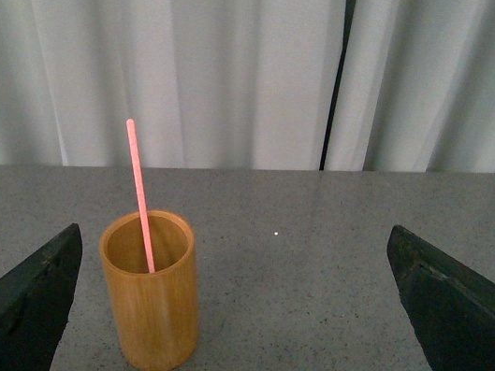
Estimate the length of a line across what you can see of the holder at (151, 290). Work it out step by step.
Actual size: about 7.5 cm
Edge pixels: (109, 293), (197, 288)
Size in the image = sqrt((197 - 109)^2 + (293 - 288)^2) = 88 px
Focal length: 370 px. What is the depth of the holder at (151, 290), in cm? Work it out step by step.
Depth = focal length * actual size / size in the image = 370 * 7.5 / 88 = 31.5 cm
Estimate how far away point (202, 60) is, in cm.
56.5
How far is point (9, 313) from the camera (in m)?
0.068
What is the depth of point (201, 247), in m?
0.494
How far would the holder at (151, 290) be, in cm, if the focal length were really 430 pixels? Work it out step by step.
Depth = focal length * actual size / size in the image = 430 * 7.5 / 88 = 36.6 cm
